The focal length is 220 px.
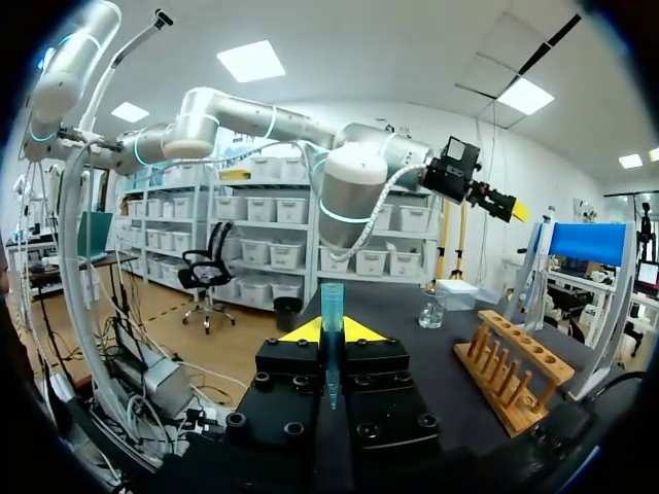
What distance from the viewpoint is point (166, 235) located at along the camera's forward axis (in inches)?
85.23

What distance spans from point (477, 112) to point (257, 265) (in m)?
3.271

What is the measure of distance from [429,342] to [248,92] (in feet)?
10.109

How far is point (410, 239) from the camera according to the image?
223.8cm

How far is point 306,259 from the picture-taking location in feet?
6.533

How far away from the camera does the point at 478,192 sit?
30.8cm

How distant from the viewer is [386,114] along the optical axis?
2.317m

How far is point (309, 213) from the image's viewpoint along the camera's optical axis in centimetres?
196.7

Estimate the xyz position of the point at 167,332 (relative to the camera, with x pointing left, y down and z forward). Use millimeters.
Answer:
(1415, 789, 1323)

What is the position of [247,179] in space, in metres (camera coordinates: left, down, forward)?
(0.866, -0.614, 2.018)

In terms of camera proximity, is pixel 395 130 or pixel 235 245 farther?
pixel 395 130

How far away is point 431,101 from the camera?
211.5 cm

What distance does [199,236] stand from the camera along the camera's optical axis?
2.181 metres

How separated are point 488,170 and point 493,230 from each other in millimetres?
779

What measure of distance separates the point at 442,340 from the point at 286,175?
6.408 feet

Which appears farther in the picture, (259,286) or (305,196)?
(305,196)

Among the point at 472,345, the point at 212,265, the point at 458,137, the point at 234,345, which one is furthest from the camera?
the point at 458,137

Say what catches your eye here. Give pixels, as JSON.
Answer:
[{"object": "glass beaker", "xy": [431, 307]}, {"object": "wooden rack", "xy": [511, 371]}]
